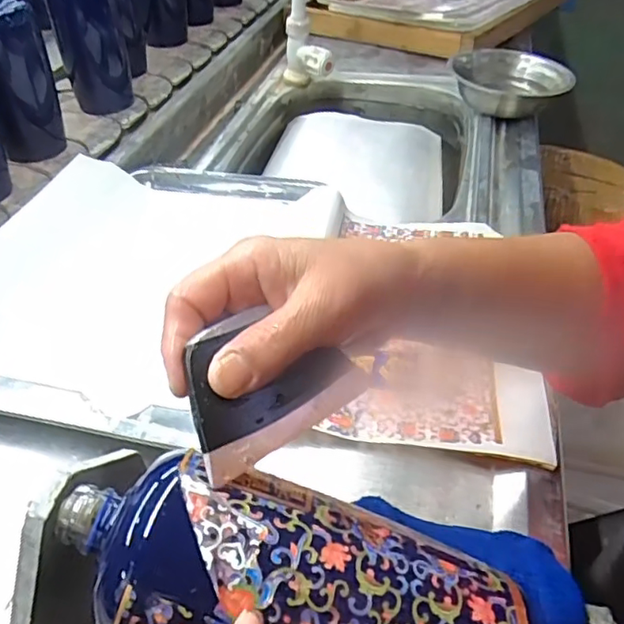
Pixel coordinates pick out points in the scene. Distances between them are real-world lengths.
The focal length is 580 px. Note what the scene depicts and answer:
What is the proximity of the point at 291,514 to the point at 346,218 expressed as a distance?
41.1 centimetres

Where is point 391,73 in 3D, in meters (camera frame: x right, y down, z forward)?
(0.132, -0.394, 0.954)

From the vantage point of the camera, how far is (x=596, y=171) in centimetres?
119.0

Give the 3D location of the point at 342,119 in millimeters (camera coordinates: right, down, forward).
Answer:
(47, -302, 901)

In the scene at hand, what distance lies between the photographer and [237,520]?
8.60 inches

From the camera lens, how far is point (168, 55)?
95.4 centimetres

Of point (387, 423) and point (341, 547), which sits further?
point (387, 423)

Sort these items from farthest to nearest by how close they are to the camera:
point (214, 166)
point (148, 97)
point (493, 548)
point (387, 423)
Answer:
point (148, 97) → point (214, 166) → point (387, 423) → point (493, 548)

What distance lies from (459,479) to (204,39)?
93.4 cm

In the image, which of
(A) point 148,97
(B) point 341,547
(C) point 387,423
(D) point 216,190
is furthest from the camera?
(A) point 148,97

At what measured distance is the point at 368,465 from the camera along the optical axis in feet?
1.307

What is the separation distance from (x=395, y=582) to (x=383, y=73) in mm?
890

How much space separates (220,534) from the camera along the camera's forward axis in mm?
213

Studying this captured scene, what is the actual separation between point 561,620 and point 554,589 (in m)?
0.014

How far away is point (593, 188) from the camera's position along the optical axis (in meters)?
1.146

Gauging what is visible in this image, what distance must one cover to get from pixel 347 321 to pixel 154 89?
715 mm

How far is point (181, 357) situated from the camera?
0.243m

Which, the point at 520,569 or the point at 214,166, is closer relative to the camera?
the point at 520,569

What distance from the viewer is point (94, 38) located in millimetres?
771

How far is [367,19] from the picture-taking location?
1021 millimetres

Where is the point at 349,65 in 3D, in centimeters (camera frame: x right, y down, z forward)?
(6.4, -42.0, 98.1)

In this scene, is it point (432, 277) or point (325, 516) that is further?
point (432, 277)

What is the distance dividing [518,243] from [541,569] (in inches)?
6.83
